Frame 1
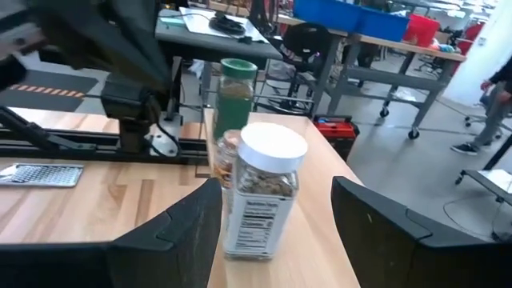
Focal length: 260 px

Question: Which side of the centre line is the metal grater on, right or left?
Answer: left

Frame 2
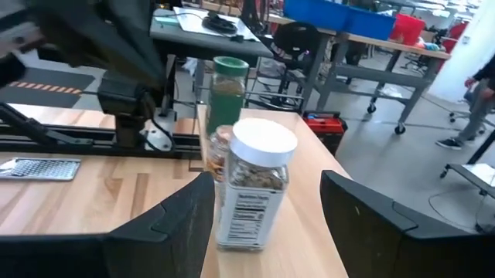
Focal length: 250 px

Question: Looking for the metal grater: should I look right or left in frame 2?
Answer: left

